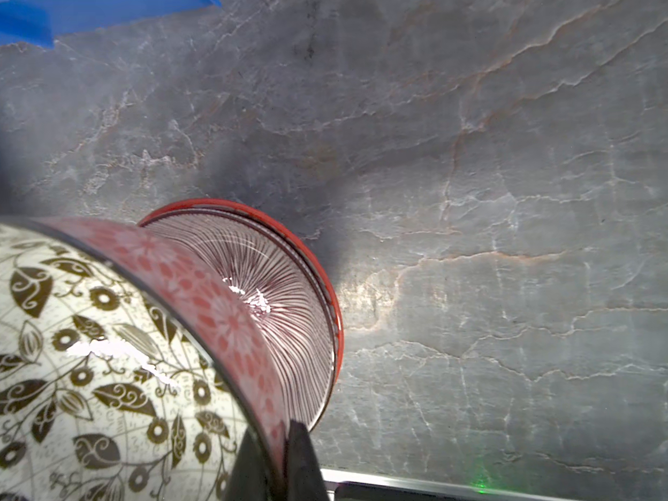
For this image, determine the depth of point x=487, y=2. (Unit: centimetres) 17.4 cm
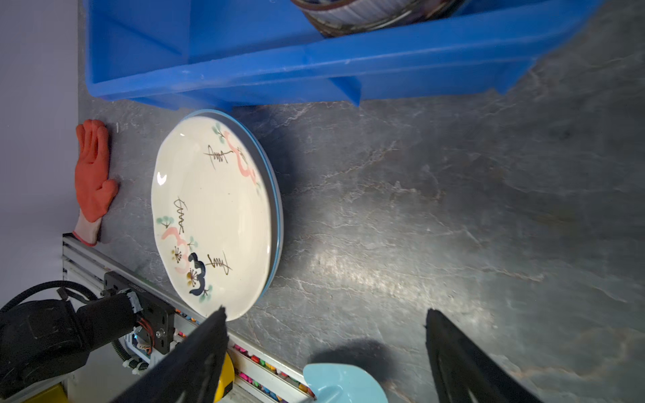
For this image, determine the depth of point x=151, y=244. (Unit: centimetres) 36.3 cm
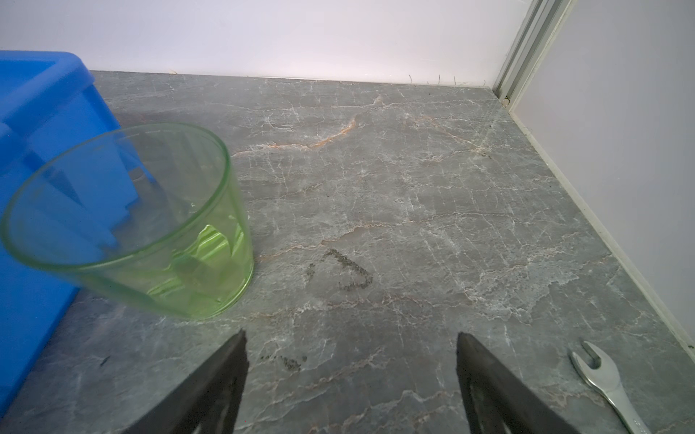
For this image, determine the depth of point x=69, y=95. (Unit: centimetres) 15.0 cm
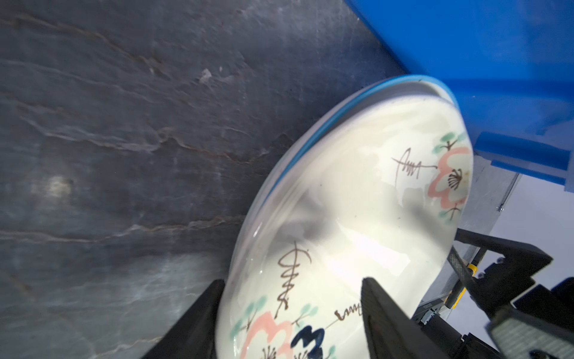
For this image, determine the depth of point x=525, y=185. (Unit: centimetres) 53.6 cm
